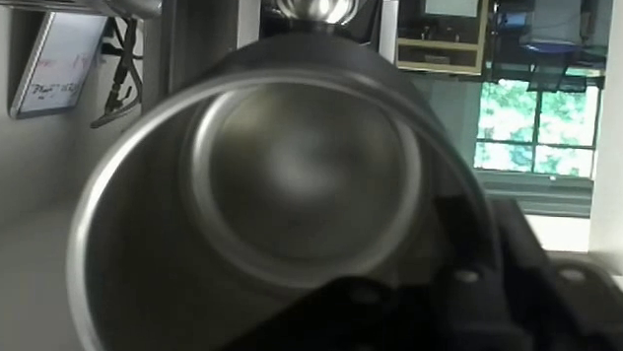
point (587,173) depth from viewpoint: 5.0 m
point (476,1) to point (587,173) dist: 1.4 m
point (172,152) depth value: 0.2 m
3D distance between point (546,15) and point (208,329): 5.0 m
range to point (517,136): 5.0 m
